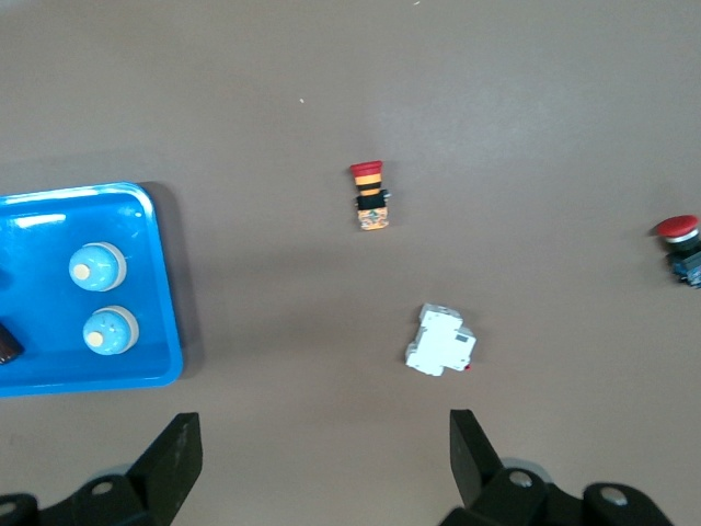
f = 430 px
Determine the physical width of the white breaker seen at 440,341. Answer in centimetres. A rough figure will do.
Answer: About 7 centimetres
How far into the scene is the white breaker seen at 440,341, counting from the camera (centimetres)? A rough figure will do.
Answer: About 50 centimetres
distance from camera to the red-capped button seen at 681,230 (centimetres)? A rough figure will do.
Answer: About 46 centimetres
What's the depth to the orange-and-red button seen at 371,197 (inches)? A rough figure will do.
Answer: About 19 inches
